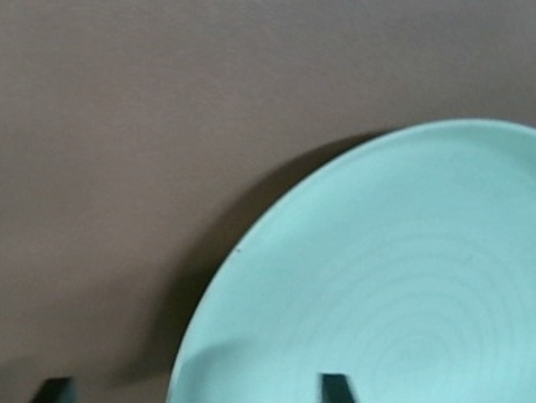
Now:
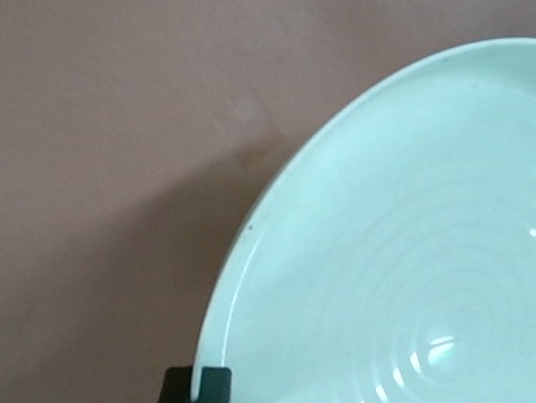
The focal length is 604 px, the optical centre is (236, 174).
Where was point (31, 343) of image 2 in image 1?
[25, 33]
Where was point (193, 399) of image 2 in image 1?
on the gripper
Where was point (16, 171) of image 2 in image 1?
out of view
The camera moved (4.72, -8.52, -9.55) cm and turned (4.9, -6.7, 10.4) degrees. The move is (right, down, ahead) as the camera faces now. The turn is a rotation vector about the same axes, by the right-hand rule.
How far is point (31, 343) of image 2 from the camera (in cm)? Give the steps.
Match in image 1: (25, 33)
Lens distortion: small
With the camera's turn undone = (25, 33) rotated by (-4.9, 6.7, -10.4) degrees = (87, 122)
Shift in y = 122 - 343 = -221 px
Pixels from centre = 122 - 174 = -52 px
Depth = (focal length × move down - pixels from centre × move ahead) / shift = (604 × (-8.52) - (-52) × (-9.55)) / (-221) = (-5146.08 - 496.6) / (-221) = -5642.68 / (-221) = 25.5 cm
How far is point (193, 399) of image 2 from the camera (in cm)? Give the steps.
Match in image 1: it moves with the camera, so can't triangulate
Depth by eye ≈ 14.7 cm
